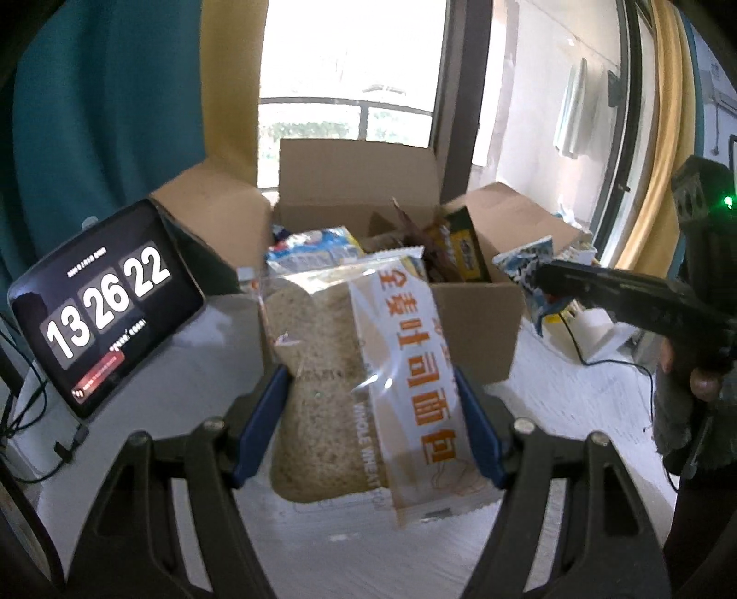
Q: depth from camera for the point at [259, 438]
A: About 3.1 inches from the camera.
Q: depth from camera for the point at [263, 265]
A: About 10.0 inches from the camera.
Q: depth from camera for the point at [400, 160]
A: About 16.7 inches from the camera.
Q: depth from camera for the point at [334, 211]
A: About 16.2 inches from the camera.
